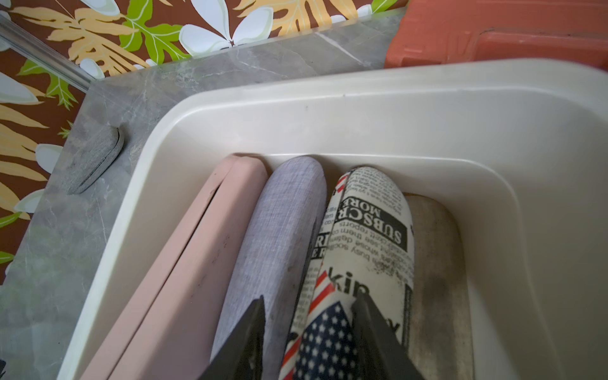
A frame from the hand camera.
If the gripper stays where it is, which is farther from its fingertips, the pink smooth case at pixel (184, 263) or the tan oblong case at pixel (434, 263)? the tan oblong case
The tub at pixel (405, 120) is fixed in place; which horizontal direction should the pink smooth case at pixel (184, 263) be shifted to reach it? right
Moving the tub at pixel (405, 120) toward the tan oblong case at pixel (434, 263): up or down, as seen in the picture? down
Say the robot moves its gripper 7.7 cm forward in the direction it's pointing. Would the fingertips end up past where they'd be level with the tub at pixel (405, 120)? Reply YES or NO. YES
